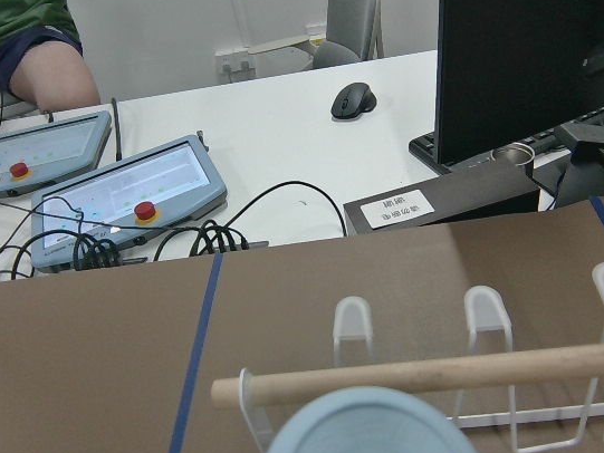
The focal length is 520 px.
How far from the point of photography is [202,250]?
2.171 feet

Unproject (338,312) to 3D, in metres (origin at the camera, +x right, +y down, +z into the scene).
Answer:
(0.020, 0.046, 0.275)

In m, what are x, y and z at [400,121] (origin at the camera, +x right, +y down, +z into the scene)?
(0.176, -0.189, 0.916)

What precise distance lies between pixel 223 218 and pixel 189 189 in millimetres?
76

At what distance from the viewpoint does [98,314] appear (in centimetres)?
53.8

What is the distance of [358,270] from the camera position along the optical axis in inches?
20.28

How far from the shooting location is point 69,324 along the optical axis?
0.54m

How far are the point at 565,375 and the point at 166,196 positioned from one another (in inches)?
27.18

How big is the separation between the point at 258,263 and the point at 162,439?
0.643 feet

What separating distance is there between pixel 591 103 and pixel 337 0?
105.0 cm

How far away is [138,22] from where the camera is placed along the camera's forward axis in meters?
2.32

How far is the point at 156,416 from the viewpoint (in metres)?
0.43

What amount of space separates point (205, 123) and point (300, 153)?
25.9 cm

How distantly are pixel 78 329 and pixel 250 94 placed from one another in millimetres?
711

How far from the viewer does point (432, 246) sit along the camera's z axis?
52.1 cm

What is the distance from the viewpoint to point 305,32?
233.5 cm

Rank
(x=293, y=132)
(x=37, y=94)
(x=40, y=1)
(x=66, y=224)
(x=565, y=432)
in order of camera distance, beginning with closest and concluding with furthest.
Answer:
1. (x=565, y=432)
2. (x=66, y=224)
3. (x=293, y=132)
4. (x=37, y=94)
5. (x=40, y=1)

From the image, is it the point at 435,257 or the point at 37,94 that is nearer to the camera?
the point at 435,257

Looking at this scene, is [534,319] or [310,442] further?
[534,319]

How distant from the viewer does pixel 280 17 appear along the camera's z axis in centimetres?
229.1

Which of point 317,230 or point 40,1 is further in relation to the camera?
point 40,1

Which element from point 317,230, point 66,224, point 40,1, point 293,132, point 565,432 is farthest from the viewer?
point 40,1

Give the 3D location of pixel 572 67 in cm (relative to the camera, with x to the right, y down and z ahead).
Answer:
(29.0, -17.1, 54.0)
